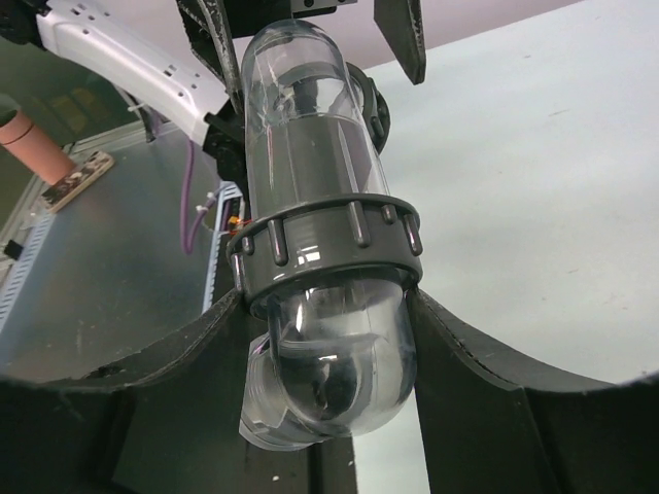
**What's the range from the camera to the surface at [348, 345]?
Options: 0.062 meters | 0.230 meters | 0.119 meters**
0.119 meters

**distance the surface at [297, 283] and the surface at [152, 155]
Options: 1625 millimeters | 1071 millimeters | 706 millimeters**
706 millimeters

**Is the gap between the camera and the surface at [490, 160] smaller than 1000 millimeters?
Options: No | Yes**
Yes

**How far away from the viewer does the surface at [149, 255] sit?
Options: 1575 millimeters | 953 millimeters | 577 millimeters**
577 millimeters

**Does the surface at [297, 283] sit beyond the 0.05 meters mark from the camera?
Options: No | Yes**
Yes

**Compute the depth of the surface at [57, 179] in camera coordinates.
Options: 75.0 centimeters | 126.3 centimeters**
75.0 centimeters

